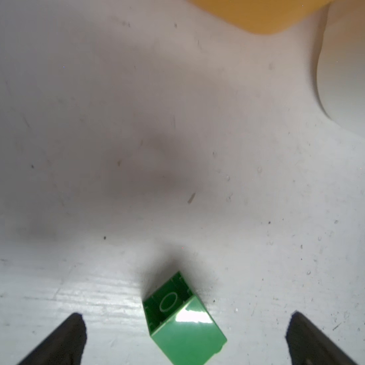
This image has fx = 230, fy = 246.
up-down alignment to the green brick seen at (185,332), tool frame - 0.033 m down
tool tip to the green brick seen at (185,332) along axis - 0.019 m
